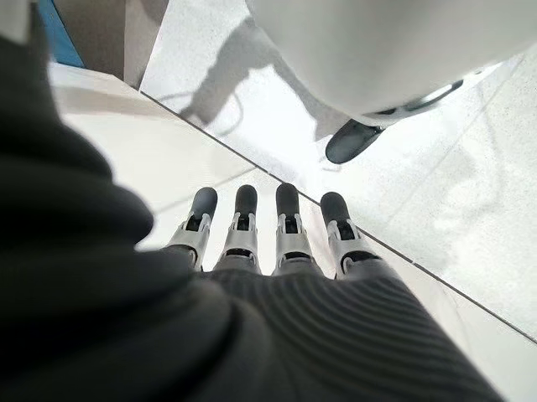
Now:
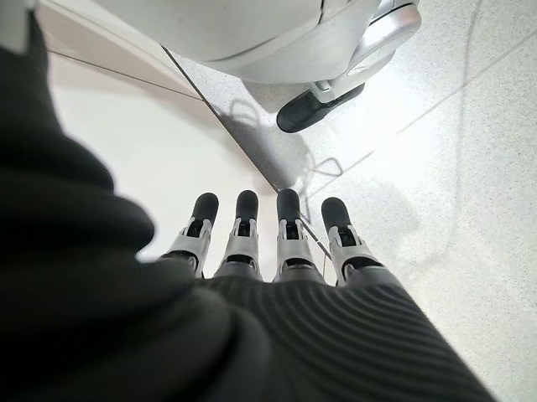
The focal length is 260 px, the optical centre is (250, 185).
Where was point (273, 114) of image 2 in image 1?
[321, 151]
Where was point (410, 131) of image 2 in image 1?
[478, 125]
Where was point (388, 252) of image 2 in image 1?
[499, 254]
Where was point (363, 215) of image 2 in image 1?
[457, 223]
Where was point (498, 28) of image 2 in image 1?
out of view
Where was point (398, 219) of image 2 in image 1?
[497, 217]
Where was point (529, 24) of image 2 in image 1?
out of view
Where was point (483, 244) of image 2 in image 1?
out of view
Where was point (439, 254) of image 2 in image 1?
out of view
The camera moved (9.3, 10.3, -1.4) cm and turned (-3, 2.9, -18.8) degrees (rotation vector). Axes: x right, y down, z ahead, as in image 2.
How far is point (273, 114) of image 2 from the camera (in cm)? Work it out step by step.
In image 1: (321, 151)
Lens distortion: small
Without the rotation = (321, 151) rotated by (3, -2.9, 18.8) degrees = (317, 160)
Parallax in y = 160 - 114 = 46 px
Pixels from centre = 160 - 185 = -25 px
Depth = (focal length × move down - pixels from centre × move ahead) / parallax = (260 × 10.3 - (-25) × (-1.4)) / 46 = (2678 - 35) / 46 = 2643 / 46 = 57.5 cm
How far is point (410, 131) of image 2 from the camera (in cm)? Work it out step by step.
In image 1: (478, 125)
Lens distortion: too large to triangulate
Estimated depth ≈ 51.8 cm
